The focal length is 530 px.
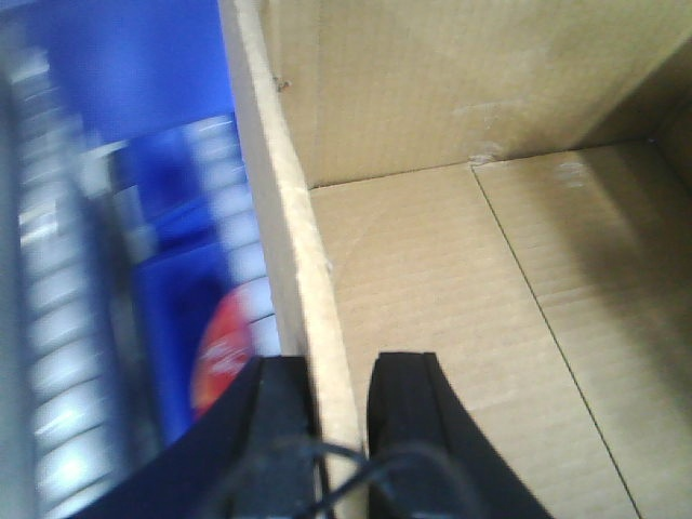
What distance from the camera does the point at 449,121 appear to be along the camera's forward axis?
332 mm

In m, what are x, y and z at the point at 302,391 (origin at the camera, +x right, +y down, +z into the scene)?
(-0.006, 0.028, 0.097)

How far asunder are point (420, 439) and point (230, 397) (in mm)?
33

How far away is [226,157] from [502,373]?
1.119ft

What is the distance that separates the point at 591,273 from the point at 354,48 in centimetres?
20.6

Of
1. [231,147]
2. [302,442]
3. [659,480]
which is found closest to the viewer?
[302,442]

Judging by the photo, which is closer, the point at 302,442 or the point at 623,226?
the point at 302,442

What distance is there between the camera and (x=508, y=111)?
0.336 metres

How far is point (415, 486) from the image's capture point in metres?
0.070

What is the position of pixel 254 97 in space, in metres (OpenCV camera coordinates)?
(-0.019, -0.034, 0.131)

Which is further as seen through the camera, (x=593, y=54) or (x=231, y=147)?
(x=231, y=147)

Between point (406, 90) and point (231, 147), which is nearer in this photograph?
point (406, 90)

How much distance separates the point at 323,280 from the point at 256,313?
0.343m

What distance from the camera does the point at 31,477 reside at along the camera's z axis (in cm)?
32.3

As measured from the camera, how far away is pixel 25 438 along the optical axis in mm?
331

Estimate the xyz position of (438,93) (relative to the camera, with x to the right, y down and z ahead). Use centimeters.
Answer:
(6.0, -8.2, 30.8)

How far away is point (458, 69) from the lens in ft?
0.973

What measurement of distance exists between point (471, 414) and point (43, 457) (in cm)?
26.3

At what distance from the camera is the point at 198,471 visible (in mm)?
72

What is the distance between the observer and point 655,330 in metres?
0.329

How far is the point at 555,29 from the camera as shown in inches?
11.37

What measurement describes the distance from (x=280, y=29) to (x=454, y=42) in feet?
0.322

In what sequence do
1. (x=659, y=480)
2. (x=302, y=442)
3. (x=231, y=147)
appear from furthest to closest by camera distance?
(x=231, y=147) → (x=659, y=480) → (x=302, y=442)
